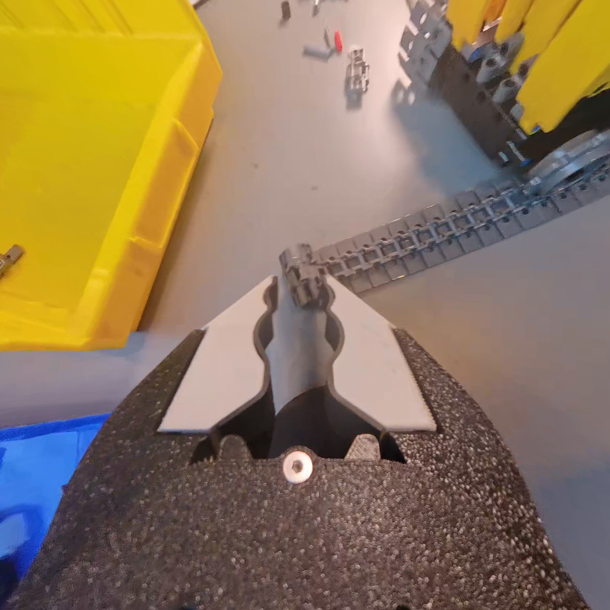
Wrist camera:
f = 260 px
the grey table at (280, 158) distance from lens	0.196 m
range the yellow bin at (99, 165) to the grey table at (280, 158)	0.156 m
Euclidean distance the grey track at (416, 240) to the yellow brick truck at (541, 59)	0.089 m
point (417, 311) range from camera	0.161 m
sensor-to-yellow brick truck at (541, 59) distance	0.108 m
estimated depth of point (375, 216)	0.176 m
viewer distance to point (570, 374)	0.142 m
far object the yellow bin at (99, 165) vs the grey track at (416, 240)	The yellow bin
